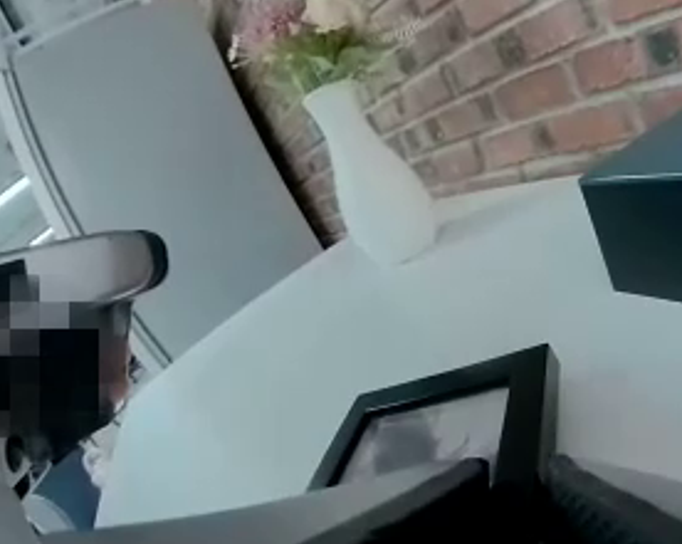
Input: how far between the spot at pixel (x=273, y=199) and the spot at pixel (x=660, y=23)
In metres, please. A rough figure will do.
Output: around 1.00 m
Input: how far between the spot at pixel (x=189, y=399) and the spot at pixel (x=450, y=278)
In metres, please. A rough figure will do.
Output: around 0.34 m
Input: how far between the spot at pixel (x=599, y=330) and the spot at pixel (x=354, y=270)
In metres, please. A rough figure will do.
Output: around 0.39 m
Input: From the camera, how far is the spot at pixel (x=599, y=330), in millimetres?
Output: around 158 mm
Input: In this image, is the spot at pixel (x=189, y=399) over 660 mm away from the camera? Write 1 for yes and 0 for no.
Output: 0
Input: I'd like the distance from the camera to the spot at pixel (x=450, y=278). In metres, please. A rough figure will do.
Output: around 0.33 m
